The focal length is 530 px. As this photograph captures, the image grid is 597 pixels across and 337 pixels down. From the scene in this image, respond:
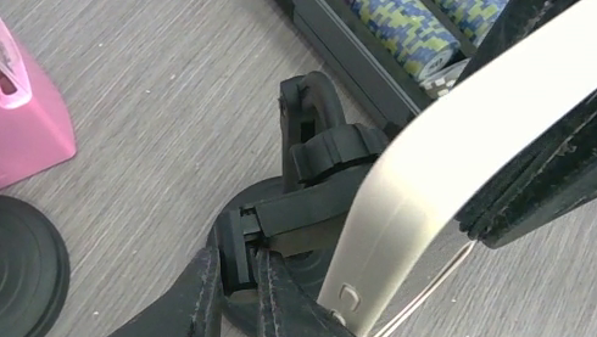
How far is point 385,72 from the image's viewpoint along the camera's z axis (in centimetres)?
34.7

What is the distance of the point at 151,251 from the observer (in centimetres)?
33.0

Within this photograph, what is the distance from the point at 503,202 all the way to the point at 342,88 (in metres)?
0.300

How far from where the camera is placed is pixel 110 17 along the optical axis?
0.409m

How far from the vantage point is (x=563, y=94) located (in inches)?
3.05

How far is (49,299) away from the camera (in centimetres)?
29.5

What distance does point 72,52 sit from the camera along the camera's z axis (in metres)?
0.391

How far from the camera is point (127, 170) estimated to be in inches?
13.90

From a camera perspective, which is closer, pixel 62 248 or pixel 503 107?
pixel 503 107

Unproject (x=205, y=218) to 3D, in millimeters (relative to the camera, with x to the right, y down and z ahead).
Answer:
(-62, 33, 345)

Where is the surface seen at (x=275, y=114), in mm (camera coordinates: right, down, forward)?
(-17, -38, 385)

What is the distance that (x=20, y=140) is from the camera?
31.3 cm

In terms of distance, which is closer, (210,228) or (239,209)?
(239,209)

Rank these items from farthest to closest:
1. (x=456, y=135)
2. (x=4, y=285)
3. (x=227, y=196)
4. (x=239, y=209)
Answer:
(x=227, y=196) > (x=4, y=285) > (x=239, y=209) > (x=456, y=135)

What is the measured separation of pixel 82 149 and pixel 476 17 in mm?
280

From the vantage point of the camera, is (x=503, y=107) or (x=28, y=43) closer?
(x=503, y=107)

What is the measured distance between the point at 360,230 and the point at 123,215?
28.7 cm

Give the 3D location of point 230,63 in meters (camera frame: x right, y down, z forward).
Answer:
(-0.052, -0.079, 0.401)

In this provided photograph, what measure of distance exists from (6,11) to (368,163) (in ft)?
1.230

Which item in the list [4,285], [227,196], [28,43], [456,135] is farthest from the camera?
[28,43]

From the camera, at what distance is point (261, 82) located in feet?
1.301

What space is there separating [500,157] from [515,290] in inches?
12.08

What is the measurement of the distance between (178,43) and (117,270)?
18.3cm
